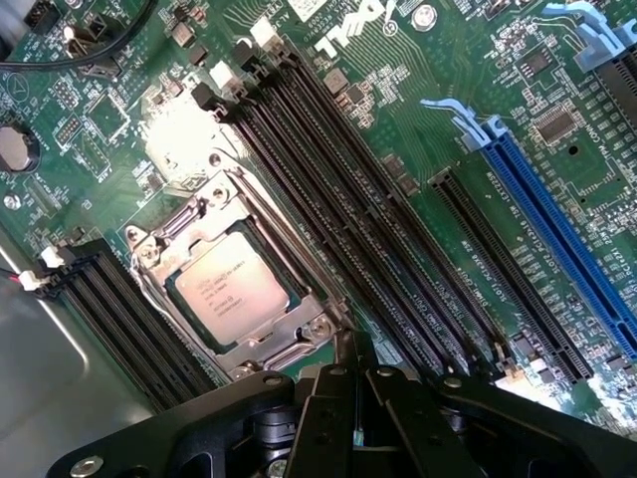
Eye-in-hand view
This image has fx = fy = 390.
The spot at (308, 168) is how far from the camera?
Around 148 mm

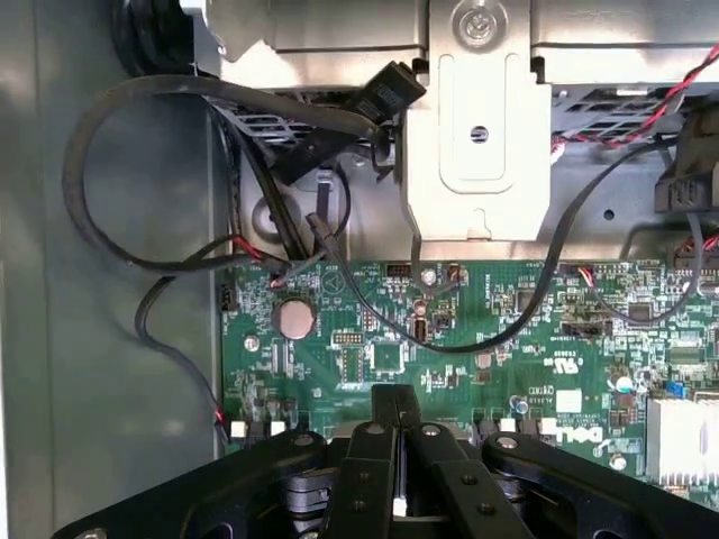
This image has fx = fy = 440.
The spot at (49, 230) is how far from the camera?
Around 118 mm

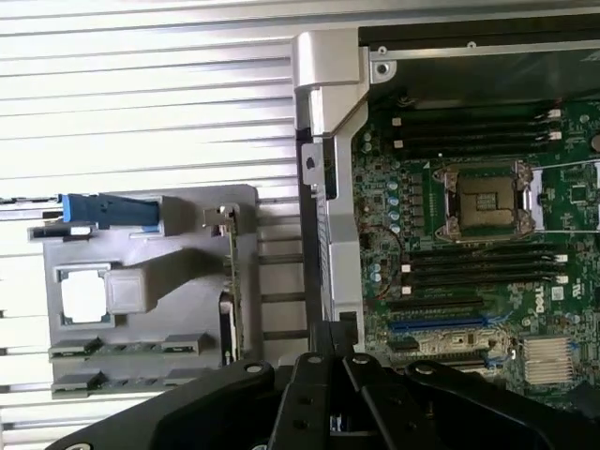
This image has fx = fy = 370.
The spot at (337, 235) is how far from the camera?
Around 211 mm

